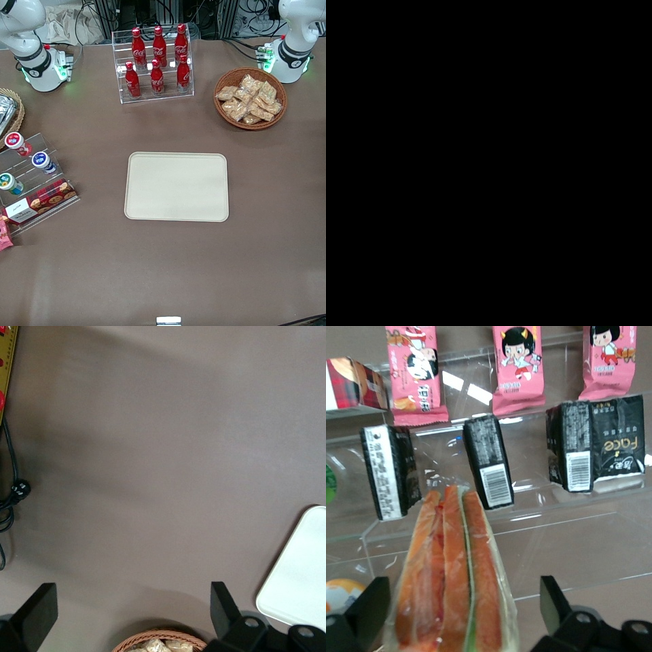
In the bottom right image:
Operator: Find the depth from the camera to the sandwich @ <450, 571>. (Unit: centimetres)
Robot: Approx. 13.5cm
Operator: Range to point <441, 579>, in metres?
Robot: Approx. 0.133m
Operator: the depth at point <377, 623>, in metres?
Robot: Approx. 0.121m
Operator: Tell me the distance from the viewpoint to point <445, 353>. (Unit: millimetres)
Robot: Approx. 316mm
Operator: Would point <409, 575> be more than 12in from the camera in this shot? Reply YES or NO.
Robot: NO
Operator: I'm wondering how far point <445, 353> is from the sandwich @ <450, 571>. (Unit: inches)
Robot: Approx. 10.9in
